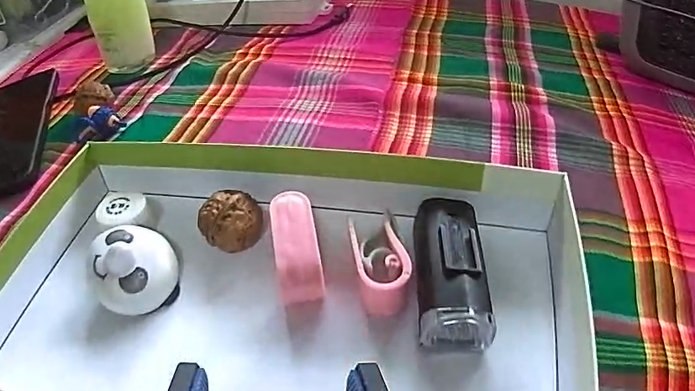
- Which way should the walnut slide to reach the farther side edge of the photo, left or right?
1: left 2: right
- 2
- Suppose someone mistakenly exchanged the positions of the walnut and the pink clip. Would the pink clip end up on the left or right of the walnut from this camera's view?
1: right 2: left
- 2
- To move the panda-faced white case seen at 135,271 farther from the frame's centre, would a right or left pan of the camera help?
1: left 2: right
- 2
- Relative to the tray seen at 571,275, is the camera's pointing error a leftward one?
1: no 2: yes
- 2
